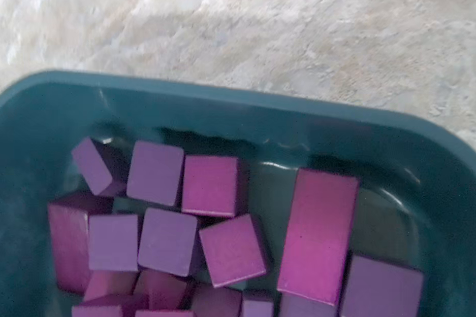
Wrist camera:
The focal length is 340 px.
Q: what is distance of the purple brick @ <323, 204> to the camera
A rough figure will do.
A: 6 inches
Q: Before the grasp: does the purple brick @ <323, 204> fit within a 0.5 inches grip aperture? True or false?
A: false
